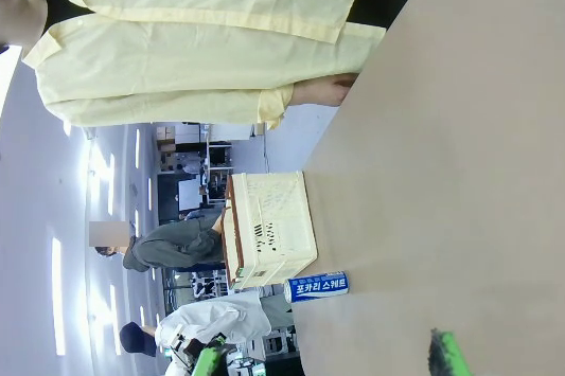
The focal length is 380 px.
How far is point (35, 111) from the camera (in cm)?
266.8
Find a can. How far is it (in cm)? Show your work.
Pixel: (318, 288)
Edges: (285, 291), (348, 282)
Span in the image = √((348 − 285)² + (291 − 282)²) = 64 px
Real span ≈ 13.7 cm
Distance from the camera = focal length × real span ÷ span in the image = 380 × 13.7 ÷ 64 = 81.3 cm
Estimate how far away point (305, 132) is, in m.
2.90
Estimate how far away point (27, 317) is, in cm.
228.0
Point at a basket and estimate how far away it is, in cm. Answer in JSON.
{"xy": [271, 228], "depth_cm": 96.0}
